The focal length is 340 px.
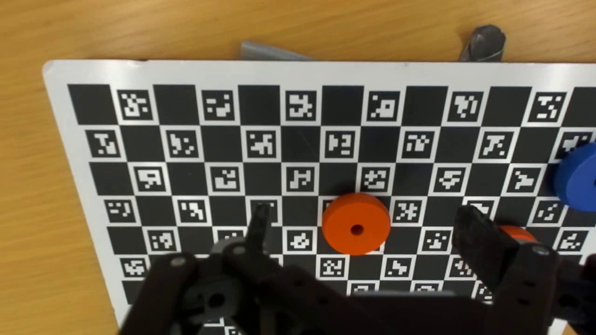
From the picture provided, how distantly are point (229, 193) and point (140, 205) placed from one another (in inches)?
1.96

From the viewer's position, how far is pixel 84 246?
217 millimetres

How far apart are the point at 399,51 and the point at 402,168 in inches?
2.39

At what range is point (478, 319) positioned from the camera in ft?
0.281

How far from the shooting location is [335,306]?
3.23 inches

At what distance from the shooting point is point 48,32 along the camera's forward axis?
17.1 centimetres

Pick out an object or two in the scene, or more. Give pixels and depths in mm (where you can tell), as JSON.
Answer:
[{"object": "orange ring", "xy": [356, 220]}, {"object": "patterned board", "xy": [223, 149], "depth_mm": 175}]

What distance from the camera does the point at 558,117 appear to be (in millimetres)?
169

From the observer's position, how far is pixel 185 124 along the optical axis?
6.66 inches

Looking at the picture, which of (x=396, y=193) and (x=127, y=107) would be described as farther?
(x=396, y=193)

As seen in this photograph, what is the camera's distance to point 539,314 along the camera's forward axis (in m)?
0.080

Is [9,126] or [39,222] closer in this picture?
[9,126]

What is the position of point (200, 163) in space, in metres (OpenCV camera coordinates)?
(-0.052, -0.003, 0.178)

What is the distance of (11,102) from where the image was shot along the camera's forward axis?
7.24 inches

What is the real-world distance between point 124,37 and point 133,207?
0.294ft

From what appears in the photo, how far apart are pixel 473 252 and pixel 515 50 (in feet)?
0.356

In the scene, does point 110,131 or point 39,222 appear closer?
point 110,131

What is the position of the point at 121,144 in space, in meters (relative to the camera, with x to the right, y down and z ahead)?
(-0.090, -0.013, 0.173)
